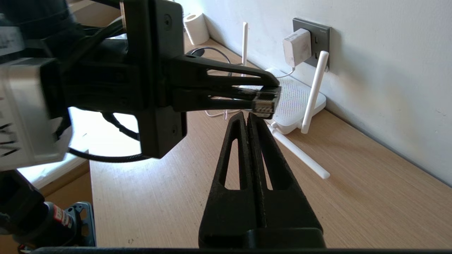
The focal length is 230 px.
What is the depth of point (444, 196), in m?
0.33
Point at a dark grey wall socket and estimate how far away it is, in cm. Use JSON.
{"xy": [319, 33], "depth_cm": 39.5}
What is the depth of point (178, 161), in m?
0.53
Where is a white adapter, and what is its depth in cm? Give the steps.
Pixel: (296, 42)
Endpoints: (295, 31), (299, 64)
Apparent size = √((299 − 295)² + (64 − 31)²) = 33 px
True size ≈ 6.0 cm
Depth = focal length × true size / apparent size = 230 × 6.0 / 33 = 41.8 cm
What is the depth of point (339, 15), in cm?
34.3
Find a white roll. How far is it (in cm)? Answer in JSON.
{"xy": [196, 26], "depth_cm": 86.9}
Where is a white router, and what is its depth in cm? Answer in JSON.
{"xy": [300, 100], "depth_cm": 49.1}
